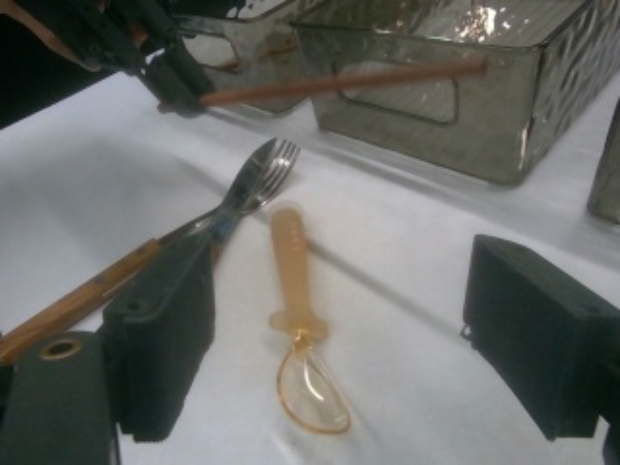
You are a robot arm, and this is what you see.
What's the camera depth reading for the knife at [99, 281]? Roughly is fine. Reply in plain English.
=> That's 23 centimeters.
camera to the translucent amber spoon at [303, 314] longer than camera to the fork at [274, 177]?
=> no
Estimate the distance between the camera and the surface at [12, 243]. Roughly is fine. Reply in plain English.
=> Around 29 centimeters.
Report the depth value at the surface at [276, 194]. Roughly is fine. Reply in plain English.
=> 27 centimeters, roughly.
Is the surface at [619, 70] less than 55 centimeters away from where the picture was taken?
=> yes
What is the distance between the camera and the surface at [400, 35]? Roughly is fine. Reply in plain English.
=> Roughly 21 centimeters from the viewpoint.
Who's farther from the camera here, the surface at [378, 55] or the surface at [518, 285]? Reply in plain English.
=> The surface at [378, 55] is more distant.
How far is the surface at [403, 107] from me, looking through this camera? Roughly is fine. Reply in plain English.
=> The camera is 24 centimeters from the surface at [403, 107].
